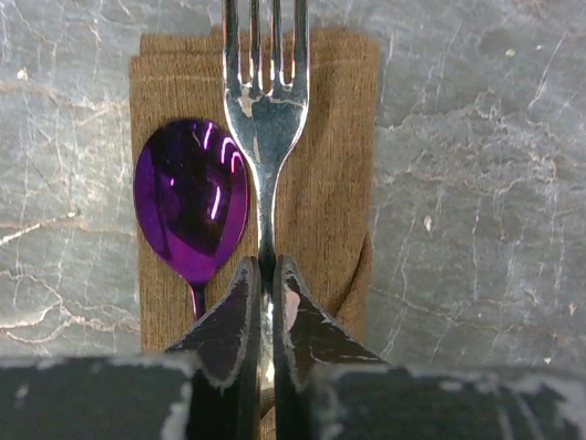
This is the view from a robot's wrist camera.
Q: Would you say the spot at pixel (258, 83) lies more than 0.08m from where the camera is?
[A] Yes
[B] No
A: A
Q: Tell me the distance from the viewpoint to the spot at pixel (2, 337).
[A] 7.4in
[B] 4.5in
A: A
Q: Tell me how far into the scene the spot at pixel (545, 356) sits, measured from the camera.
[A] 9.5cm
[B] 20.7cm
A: B
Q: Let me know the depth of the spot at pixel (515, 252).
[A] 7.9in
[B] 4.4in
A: A
